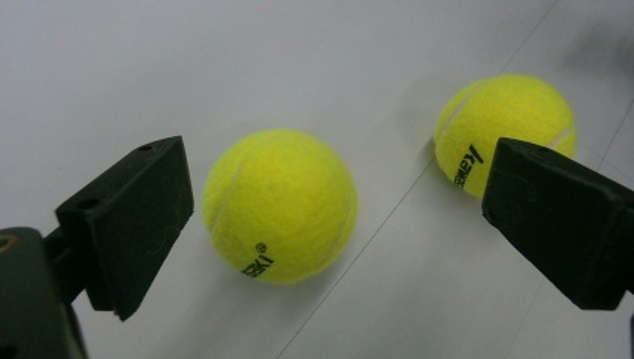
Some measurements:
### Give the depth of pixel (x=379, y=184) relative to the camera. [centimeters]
19.2 cm

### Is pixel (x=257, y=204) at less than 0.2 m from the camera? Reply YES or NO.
YES

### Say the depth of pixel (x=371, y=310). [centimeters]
16.6 cm

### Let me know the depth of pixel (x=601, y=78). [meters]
0.257 m

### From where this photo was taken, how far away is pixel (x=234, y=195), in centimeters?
11.6 cm

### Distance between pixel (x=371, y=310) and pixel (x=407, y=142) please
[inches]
4.1 in

